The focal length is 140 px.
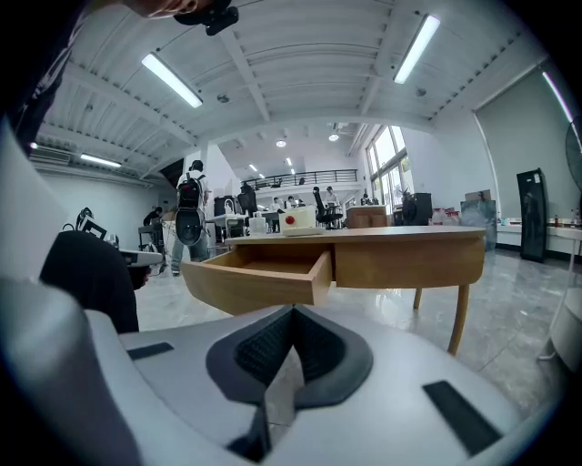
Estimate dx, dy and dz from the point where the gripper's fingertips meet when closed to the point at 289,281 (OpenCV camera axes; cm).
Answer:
(0.2, 1.1, 7.5)

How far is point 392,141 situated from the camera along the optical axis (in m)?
4.045

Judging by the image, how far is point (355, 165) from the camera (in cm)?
565.8

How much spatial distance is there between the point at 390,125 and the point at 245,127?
3210 millimetres

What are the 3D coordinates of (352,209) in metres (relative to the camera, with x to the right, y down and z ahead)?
(0.938, -0.392, 2.057)

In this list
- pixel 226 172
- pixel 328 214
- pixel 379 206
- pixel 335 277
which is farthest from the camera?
pixel 226 172

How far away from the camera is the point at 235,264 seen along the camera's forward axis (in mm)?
463

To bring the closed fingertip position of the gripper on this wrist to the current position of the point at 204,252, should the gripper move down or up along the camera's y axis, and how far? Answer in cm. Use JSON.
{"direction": "down", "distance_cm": 24.4}

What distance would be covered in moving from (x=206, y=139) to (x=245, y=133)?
3.146 ft

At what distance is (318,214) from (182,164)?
4.267 metres

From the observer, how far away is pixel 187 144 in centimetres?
254.7

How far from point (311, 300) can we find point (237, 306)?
0.160 meters

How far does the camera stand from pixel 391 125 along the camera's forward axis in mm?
2193

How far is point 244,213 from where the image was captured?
9.281 feet

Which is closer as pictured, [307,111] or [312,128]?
[307,111]

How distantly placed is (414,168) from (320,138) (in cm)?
413.0

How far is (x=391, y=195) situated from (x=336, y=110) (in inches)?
169.76

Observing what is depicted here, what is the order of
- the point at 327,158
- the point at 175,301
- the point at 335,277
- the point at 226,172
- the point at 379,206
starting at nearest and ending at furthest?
1. the point at 335,277
2. the point at 175,301
3. the point at 379,206
4. the point at 226,172
5. the point at 327,158

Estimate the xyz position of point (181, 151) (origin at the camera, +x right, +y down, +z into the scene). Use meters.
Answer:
(-2.821, -2.100, 2.591)

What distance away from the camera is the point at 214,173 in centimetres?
297.7

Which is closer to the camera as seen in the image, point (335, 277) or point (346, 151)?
point (335, 277)

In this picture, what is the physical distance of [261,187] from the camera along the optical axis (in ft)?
21.299

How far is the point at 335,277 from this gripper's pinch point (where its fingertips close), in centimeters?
27.1

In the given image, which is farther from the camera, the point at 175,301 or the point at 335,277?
the point at 175,301

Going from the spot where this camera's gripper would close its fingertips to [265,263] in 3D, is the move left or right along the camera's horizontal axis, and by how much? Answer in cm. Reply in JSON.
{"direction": "left", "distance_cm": 9.6}

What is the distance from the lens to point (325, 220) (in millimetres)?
3214

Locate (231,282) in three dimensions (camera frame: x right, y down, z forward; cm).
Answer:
(-11.4, 8.9, 23.4)
